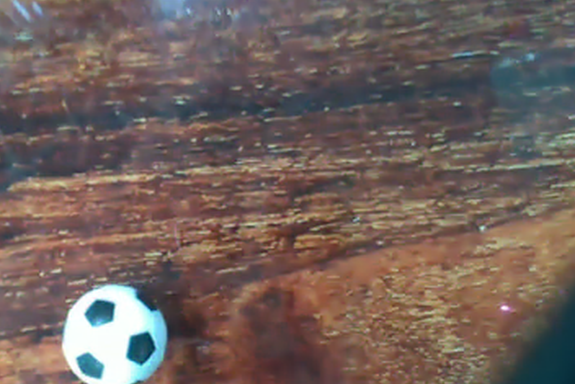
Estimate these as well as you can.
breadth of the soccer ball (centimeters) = 3
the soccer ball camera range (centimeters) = 24
